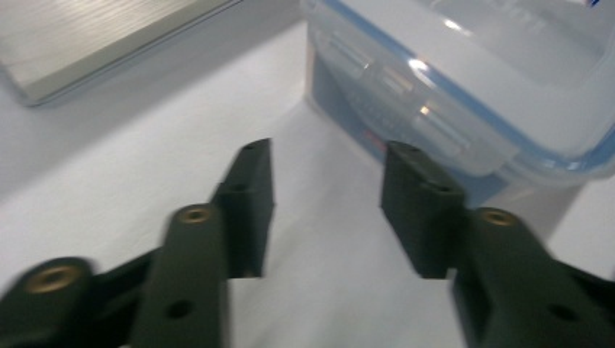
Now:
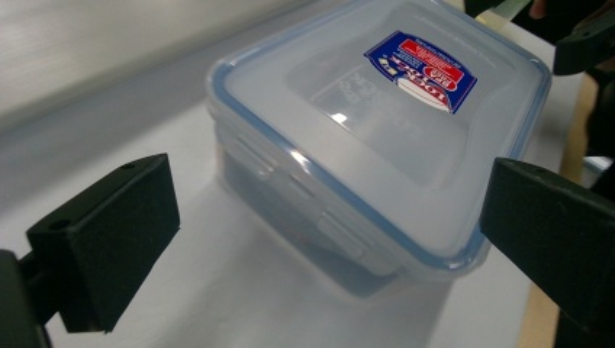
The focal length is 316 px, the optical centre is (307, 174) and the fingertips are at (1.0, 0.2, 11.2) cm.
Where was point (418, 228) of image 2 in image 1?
[532, 125]
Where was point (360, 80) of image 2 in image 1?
out of view
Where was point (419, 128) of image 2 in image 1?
[550, 28]
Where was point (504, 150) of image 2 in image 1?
out of view
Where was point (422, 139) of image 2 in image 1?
[553, 40]
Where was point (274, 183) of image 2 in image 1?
[368, 81]
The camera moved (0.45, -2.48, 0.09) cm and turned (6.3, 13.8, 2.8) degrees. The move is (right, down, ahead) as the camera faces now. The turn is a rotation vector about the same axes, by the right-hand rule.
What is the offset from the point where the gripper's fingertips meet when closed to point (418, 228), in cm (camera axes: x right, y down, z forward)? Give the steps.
In image 1: (532, 125)
Lens distortion: small
Without the rotation = (532, 125) rotated by (-6.3, -13.8, -2.8) degrees = (429, 156)
Disparity in y = 156 - 228 = -72 px
Pixels from centre = 156 - 174 = -18 px
Depth = (focal length * move down - pixels from centre * move ahead) / disparity = (316 * (-2.48) - (-18) * 0.09) / (-72) = (-783.68 - (-1.62)) / (-72) = -782.06 / (-72) = 10.9 cm
Right of the camera = (x - centre x) * depth / focal length = (418 - 307) * 10.9 / 316 = 3.8 cm
Down from the camera = (y - centre y) * depth / focal length = (228 - 174) * 10.9 / 316 = 1.9 cm
Offset = (right, down, depth) - fingertips = (3.8, 1.9, 10.9) - (1.0, 0.2, 11.2) = (2.8, 1.7, -0.3) cm
Would the fingertips close on that exact spot? maybe
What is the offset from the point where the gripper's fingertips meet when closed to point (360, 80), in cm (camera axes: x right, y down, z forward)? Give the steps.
In image 1: out of view, so can't triangulate
Estimated depth ≈ 14.3 cm
Right of the camera = (x - centre x) * depth / focal length = (360 - 307) * 14.3 / 316 = 2.4 cm
Down from the camera = (y - centre y) * depth / focal length = (80 - 174) * 14.3 / 316 = -4.3 cm
Offset = (right, down, depth) - fingertips = (2.4, -4.3, 14.3) - (1.0, 0.2, 11.2) = (1.4, -4.5, 3.1) cm
Would the fingertips close on that exact spot? no
